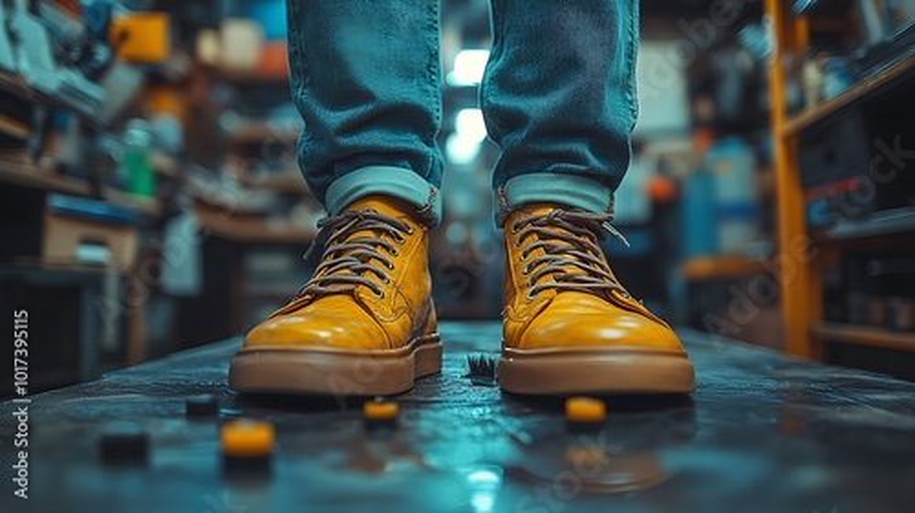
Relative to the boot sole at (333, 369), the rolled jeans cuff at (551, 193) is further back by 13.6cm.
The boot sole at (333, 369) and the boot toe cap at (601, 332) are 20.9cm apart.
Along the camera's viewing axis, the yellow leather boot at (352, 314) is 82.1cm out.
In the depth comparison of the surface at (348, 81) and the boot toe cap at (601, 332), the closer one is the boot toe cap at (601, 332).
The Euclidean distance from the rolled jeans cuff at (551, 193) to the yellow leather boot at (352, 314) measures 22.0cm.
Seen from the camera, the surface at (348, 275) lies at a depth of 85.5cm.
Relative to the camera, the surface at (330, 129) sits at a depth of 90.5cm.
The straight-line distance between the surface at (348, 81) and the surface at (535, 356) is 30.5cm.
